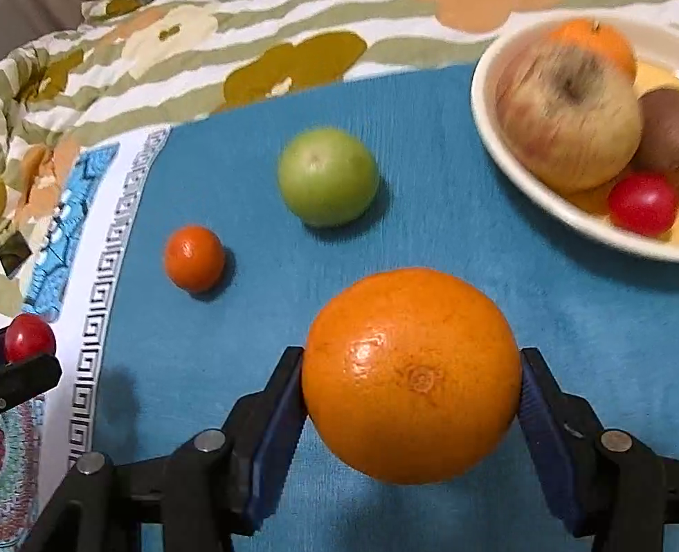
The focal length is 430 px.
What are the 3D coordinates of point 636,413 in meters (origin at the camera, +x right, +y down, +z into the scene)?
(0.124, 0.062, 0.143)

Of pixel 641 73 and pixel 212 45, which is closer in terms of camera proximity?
pixel 641 73

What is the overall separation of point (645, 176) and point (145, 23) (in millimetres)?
1172

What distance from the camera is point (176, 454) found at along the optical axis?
76 mm

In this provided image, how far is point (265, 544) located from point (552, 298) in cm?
17.8

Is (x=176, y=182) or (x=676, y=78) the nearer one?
(x=676, y=78)

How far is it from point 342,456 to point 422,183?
0.167 meters

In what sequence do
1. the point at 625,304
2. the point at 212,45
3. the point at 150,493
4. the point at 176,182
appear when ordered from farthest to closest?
the point at 212,45
the point at 176,182
the point at 625,304
the point at 150,493

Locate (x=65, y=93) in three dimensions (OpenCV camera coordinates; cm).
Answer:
(-73.4, -44.3, 85.8)

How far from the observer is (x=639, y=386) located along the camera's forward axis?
0.483ft

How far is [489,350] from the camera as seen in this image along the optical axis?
95 mm

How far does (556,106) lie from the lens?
14.8cm

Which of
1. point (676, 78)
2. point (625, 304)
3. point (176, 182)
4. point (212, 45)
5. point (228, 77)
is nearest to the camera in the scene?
point (625, 304)

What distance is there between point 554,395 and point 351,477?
4.55 inches

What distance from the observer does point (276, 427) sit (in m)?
0.089

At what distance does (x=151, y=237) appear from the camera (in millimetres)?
279

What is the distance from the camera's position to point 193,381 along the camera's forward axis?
21.9cm

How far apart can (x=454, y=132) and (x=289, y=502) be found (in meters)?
0.222

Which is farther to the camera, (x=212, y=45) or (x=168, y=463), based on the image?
(x=212, y=45)

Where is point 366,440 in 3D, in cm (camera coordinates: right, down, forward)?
(0.5, 3.8, 9.3)

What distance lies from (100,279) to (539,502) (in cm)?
30.4

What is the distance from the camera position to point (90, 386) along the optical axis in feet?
0.789

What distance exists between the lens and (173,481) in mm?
69
